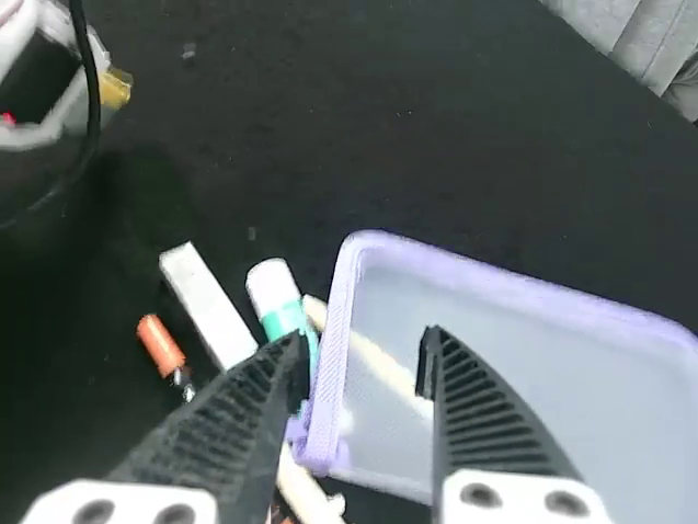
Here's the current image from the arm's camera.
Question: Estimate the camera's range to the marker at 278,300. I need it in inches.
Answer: Roughly 9.1 in.

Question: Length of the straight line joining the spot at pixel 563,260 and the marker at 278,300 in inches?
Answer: Roughly 7.1 in.

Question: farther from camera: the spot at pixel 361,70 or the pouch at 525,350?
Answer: The spot at pixel 361,70.

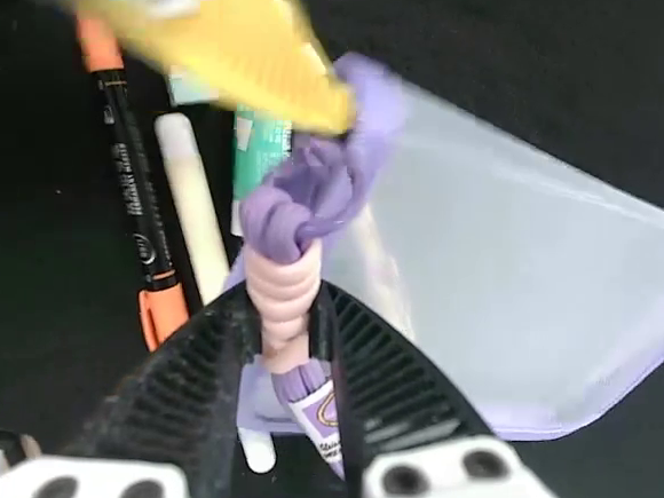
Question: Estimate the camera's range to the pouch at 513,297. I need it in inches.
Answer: Roughly 10.1 in.

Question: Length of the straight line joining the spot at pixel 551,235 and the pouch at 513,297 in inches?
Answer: Roughly 1.4 in.

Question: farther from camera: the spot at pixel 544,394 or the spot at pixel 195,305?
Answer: The spot at pixel 544,394.

